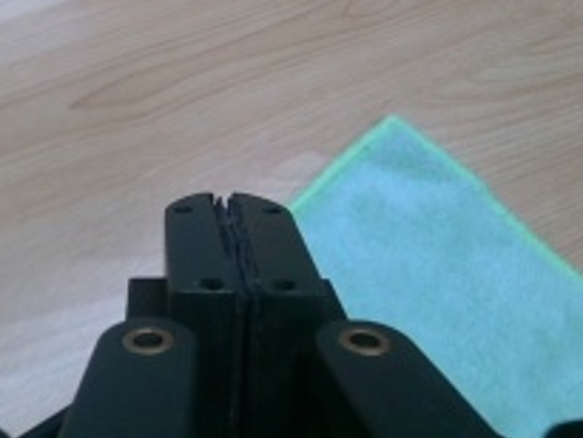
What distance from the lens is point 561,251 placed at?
0.247 m

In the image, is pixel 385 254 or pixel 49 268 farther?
pixel 385 254

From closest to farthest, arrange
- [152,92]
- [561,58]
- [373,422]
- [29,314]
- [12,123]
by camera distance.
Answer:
[373,422] < [29,314] < [12,123] < [152,92] < [561,58]

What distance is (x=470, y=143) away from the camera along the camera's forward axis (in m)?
0.260

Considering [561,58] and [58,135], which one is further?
[561,58]

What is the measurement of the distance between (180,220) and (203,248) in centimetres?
1.6

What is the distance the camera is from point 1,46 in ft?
0.714

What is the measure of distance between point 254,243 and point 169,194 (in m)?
0.115

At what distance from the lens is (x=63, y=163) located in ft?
0.665

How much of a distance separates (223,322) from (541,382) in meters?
0.164

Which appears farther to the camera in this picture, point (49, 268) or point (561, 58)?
point (561, 58)

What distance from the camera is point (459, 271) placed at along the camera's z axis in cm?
22.9

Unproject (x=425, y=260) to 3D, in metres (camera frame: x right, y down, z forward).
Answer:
(0.045, 0.015, 0.227)

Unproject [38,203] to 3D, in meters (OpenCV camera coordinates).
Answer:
(-0.083, -0.005, 0.193)

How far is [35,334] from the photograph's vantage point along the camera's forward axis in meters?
0.174

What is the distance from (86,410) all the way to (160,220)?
0.477ft

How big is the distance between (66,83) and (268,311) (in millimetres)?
166

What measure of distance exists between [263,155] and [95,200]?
0.209 feet

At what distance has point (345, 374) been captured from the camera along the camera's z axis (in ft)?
0.242

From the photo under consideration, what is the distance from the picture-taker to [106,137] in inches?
8.36

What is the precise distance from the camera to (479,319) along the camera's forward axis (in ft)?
0.727

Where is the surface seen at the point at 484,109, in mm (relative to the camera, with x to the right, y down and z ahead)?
(77, -44, 271)

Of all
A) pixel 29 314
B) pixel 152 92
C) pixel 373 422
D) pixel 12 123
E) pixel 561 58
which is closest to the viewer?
pixel 373 422
